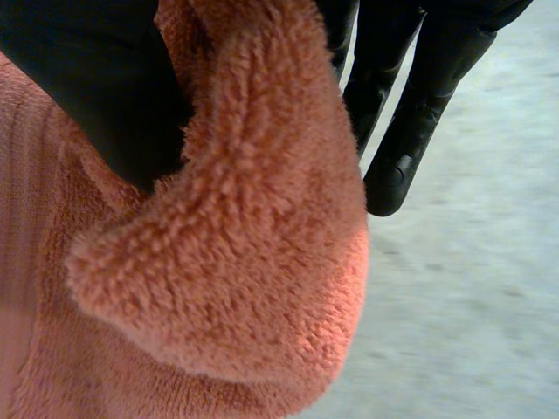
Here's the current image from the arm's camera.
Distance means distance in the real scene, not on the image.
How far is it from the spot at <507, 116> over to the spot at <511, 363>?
about 0.424 m

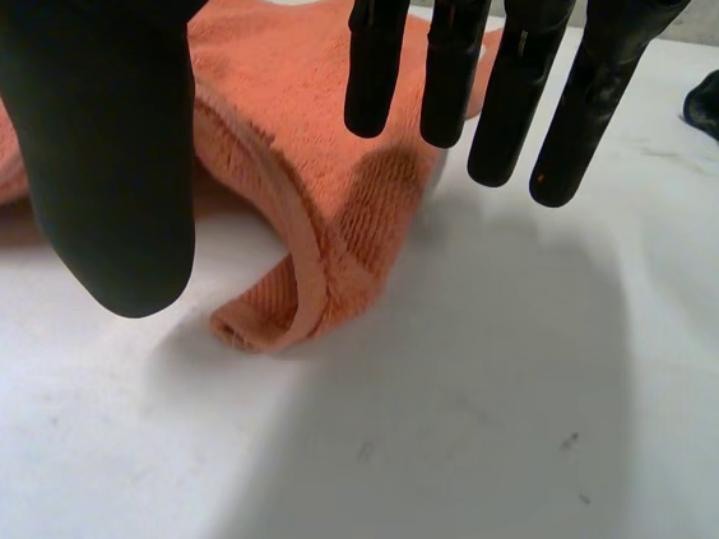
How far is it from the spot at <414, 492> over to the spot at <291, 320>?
about 0.053 m

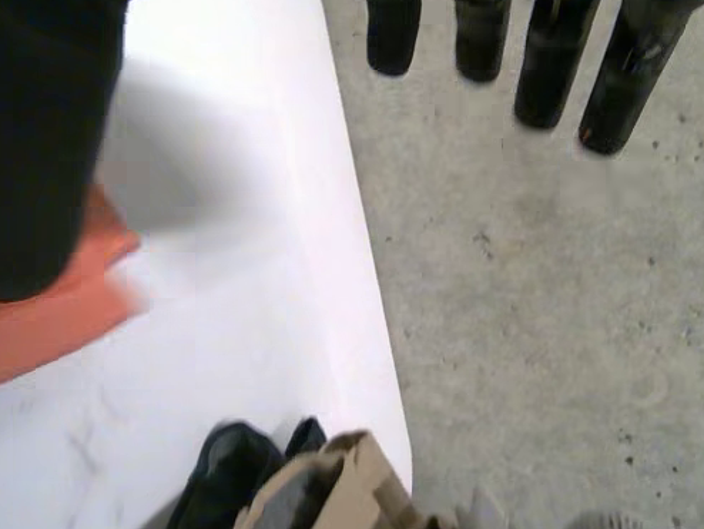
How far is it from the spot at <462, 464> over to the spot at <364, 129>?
about 0.347 m

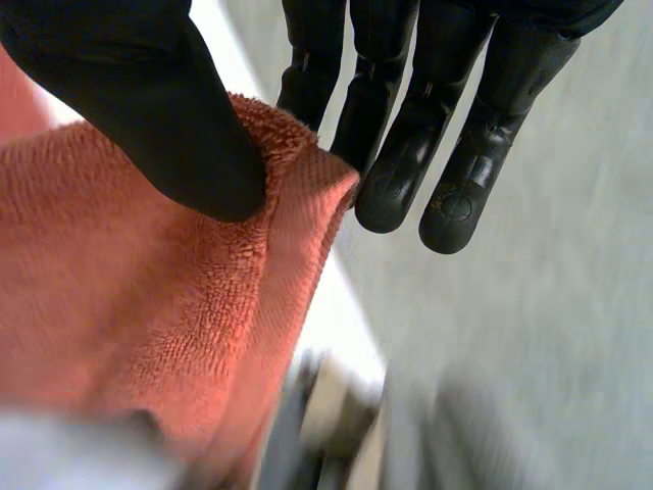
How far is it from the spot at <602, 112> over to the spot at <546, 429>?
about 0.451 m

